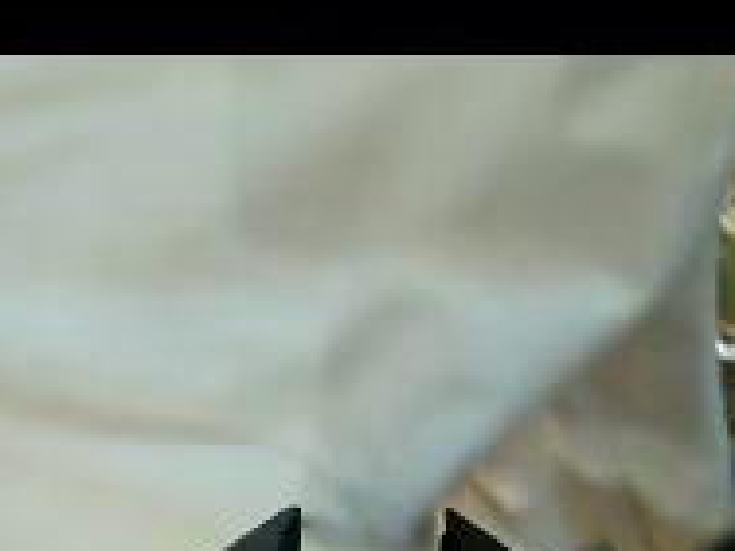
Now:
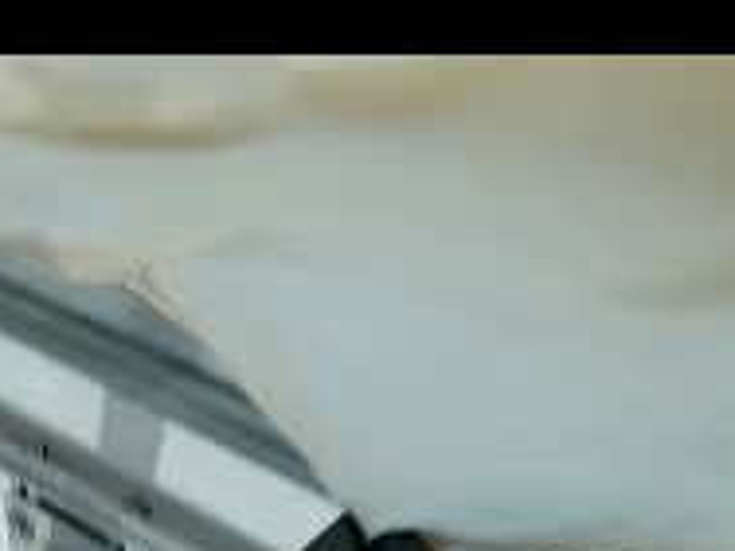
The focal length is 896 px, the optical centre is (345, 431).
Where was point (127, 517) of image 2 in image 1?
out of view
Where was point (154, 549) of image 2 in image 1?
out of view
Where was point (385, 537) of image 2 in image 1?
on the gripper
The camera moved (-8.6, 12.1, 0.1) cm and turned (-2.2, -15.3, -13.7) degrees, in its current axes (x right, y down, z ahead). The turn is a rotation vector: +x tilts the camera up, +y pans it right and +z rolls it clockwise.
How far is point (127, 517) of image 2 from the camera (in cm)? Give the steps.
Same point in image 1: out of view, so can't triangulate
Depth by eye: about 45.4 cm
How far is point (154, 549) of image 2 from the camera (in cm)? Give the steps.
Same point in image 1: out of view, so can't triangulate
Depth by eye: about 45.0 cm
